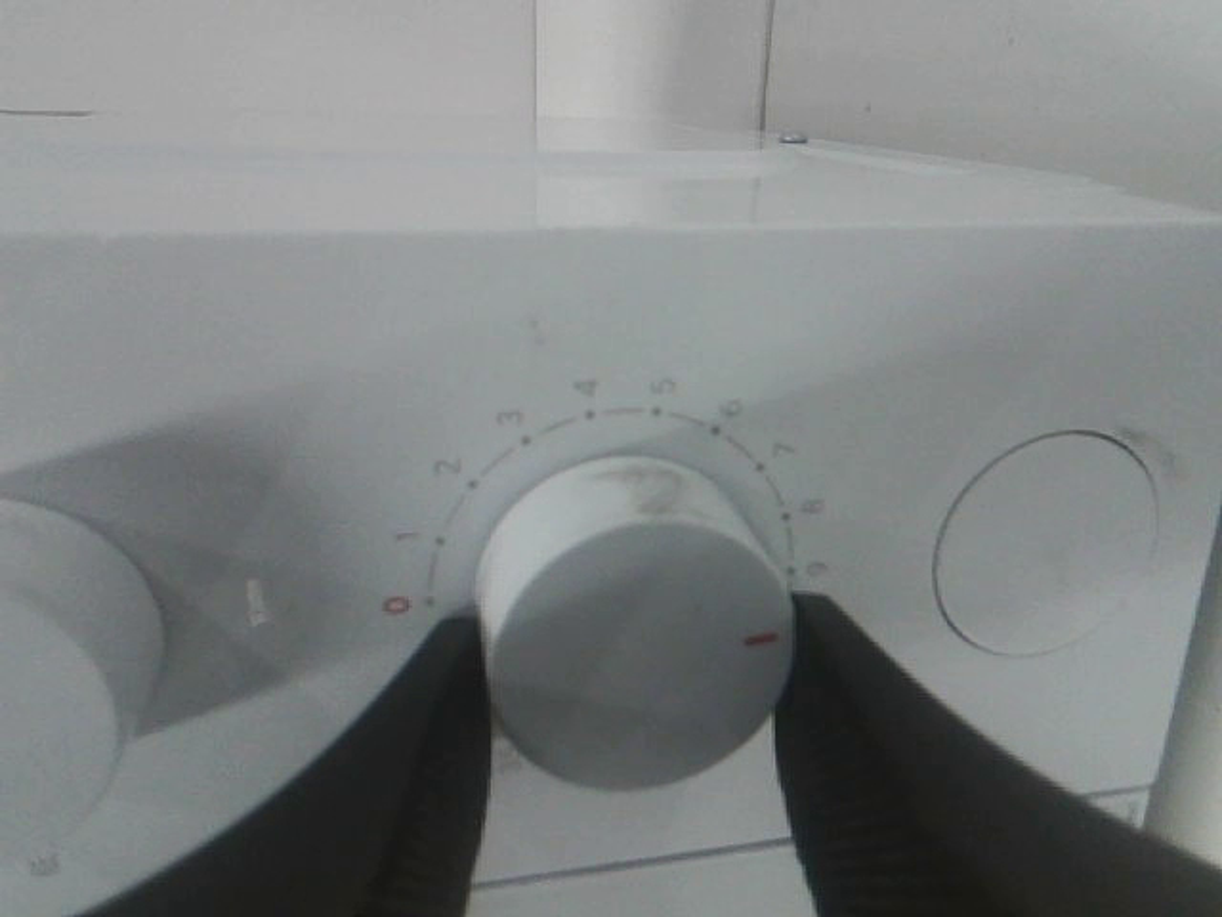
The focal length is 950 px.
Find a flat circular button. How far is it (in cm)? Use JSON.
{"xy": [1043, 543], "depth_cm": 13.4}
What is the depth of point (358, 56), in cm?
78.0
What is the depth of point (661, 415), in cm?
11.5
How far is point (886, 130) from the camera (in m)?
0.267
